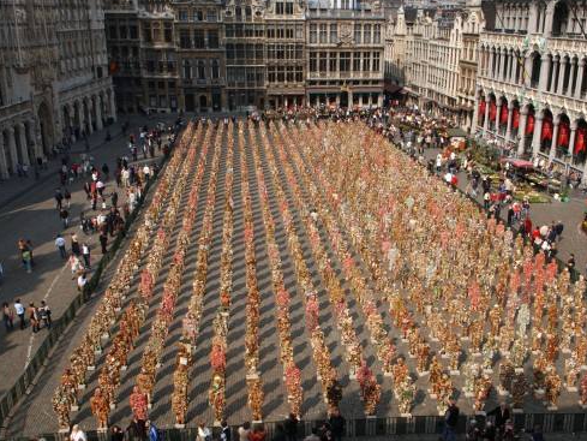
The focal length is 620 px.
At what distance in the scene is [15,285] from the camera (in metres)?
31.1

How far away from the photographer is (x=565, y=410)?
799 inches

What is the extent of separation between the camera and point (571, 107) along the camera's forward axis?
48656 mm

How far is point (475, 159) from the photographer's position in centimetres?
5406

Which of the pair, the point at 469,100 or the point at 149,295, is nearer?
the point at 149,295

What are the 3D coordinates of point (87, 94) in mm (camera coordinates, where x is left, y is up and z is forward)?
(23379, 14304, 71961)

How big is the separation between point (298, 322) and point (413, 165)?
2665 cm

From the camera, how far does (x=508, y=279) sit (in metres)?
29.8

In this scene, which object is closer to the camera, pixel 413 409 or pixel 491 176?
pixel 413 409

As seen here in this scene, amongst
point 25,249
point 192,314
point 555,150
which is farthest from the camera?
point 555,150

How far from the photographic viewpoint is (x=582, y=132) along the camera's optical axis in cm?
4808

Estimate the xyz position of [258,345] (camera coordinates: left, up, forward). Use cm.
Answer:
(135, -489, 2439)

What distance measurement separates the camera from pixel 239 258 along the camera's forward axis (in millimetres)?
33358

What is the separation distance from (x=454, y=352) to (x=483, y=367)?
47.3 inches

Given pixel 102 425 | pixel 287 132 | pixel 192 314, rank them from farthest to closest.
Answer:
pixel 287 132, pixel 192 314, pixel 102 425

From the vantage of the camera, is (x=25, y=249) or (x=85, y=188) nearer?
(x=25, y=249)

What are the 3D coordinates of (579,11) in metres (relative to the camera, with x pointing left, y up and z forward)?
(-23.28, 17.03, 49.48)

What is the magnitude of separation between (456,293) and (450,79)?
169 ft

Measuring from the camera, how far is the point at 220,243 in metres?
35.8

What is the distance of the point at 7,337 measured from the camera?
85.3 feet

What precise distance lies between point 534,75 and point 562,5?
20.7ft

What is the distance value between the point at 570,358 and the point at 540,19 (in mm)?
39926

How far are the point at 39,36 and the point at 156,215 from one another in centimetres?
3075
